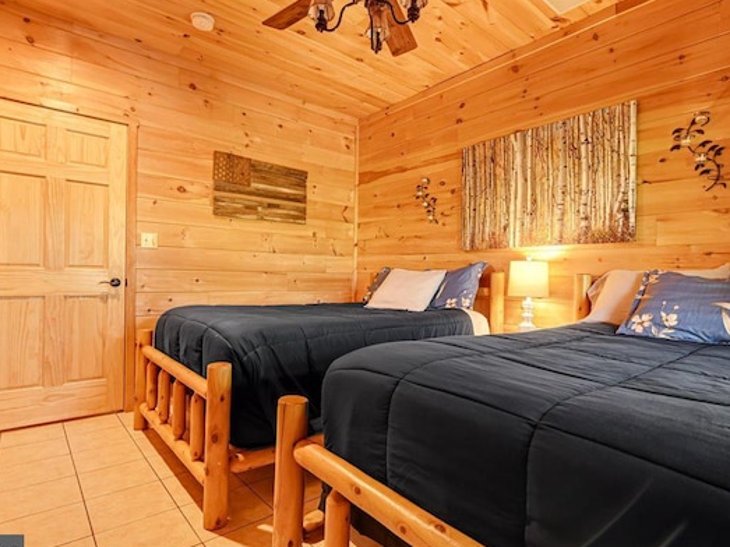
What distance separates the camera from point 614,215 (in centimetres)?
255

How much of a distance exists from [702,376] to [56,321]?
331 cm

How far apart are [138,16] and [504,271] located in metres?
2.94

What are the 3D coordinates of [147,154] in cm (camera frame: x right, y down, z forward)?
(-156, -86, 317)

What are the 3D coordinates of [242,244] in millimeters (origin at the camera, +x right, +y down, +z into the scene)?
(-1010, -237, 3645)

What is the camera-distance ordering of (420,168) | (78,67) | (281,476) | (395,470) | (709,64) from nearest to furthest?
(395,470) < (281,476) < (709,64) < (78,67) < (420,168)

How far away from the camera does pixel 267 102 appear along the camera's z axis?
376 cm

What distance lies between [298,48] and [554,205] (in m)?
2.10

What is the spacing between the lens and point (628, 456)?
690 millimetres

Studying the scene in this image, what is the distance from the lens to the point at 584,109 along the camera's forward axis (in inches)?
107

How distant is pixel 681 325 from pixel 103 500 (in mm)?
2531

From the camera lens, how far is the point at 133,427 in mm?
2769

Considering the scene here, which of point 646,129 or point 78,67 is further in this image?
point 78,67

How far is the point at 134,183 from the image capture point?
311 cm

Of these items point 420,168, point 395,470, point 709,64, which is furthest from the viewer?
point 420,168

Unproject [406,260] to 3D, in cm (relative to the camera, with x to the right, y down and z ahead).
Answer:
(37, -12, 389)

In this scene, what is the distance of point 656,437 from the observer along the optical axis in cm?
71

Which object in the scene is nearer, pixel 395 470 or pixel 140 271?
pixel 395 470

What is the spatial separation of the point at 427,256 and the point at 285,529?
2.64 metres

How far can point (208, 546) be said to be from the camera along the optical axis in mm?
1642

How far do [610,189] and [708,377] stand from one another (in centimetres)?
176

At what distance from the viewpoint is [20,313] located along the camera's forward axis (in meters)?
2.73

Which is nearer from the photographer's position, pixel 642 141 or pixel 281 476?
pixel 281 476
